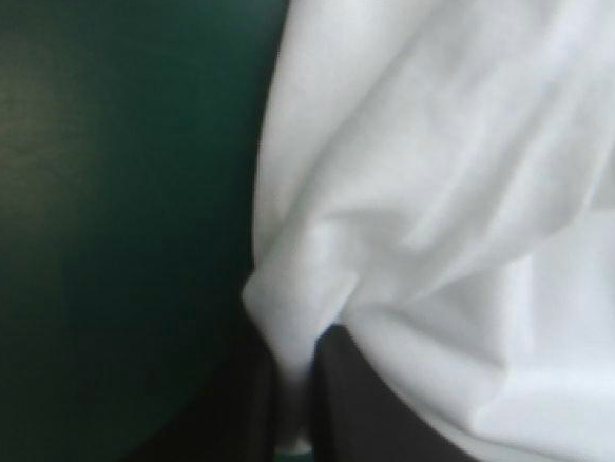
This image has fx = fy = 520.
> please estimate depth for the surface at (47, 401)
Approximately 0.12m
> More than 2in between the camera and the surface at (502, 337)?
Yes
